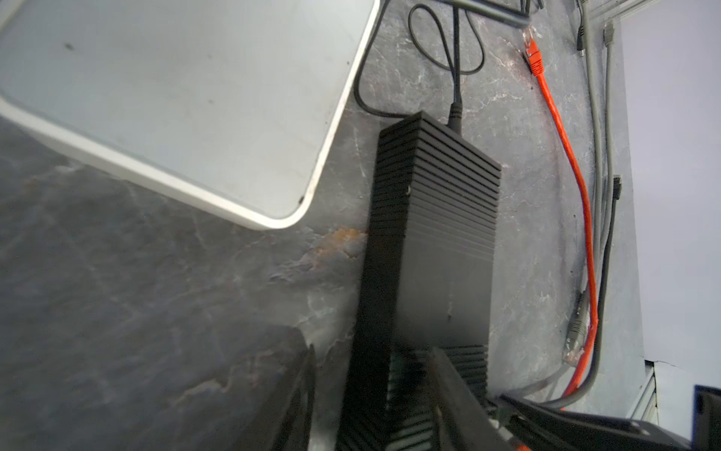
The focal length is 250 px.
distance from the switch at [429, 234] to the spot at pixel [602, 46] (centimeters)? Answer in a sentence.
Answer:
The distance is about 54.5 centimetres.
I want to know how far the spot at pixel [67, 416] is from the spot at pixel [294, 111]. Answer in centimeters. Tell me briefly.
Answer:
Looks like 9.5 centimetres.
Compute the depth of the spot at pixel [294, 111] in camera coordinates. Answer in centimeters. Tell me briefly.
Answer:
Roughly 7.9 centimetres from the viewpoint.
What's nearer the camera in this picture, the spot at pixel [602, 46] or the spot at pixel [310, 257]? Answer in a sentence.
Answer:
It's the spot at pixel [310, 257].
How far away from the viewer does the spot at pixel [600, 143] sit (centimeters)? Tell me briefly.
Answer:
Depth: 35.3 centimetres.
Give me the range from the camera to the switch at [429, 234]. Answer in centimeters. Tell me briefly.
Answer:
Approximately 10.7 centimetres.
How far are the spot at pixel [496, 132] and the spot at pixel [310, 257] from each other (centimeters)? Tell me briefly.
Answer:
Estimated: 17.1 centimetres.
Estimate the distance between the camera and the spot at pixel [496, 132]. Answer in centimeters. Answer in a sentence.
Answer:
The spot at pixel [496, 132] sits about 19.4 centimetres away.
